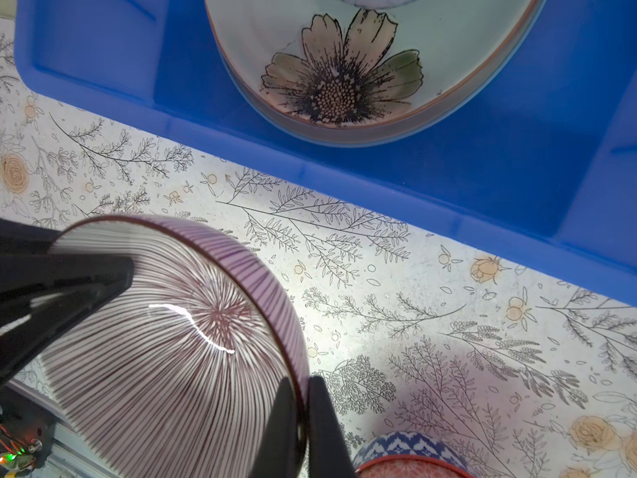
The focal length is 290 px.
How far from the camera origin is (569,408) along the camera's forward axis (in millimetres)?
234

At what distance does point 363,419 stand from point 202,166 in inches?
10.10

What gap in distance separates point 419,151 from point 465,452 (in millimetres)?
238

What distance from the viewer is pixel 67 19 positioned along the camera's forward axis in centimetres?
16.3

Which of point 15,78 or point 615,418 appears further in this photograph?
point 15,78

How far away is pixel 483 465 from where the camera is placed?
25.3cm

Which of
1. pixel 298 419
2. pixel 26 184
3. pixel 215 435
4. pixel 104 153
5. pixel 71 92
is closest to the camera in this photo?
pixel 298 419

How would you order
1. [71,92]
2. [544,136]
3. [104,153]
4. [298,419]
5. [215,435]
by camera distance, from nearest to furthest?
[298,419] → [215,435] → [71,92] → [544,136] → [104,153]

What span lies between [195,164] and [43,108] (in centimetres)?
17.3

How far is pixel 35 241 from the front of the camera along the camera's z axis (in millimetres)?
91

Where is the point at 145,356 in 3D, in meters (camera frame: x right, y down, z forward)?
(-0.082, 0.052, 0.133)

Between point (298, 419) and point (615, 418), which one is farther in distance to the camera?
point (615, 418)

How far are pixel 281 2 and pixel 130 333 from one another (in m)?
0.203

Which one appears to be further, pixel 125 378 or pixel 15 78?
pixel 15 78

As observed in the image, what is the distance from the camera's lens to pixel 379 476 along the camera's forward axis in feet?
0.639

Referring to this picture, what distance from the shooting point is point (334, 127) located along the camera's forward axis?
0.173 m

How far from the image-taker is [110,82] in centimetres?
20.0

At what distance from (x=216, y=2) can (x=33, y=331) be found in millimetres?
197

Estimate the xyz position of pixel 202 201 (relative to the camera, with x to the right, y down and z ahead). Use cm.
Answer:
(-10.7, -3.2, 25.5)

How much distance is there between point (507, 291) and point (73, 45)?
339mm

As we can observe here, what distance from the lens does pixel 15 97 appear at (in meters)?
0.270

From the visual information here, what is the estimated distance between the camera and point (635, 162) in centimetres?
17.0

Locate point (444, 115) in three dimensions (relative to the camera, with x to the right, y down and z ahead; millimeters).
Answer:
(72, -66, 167)
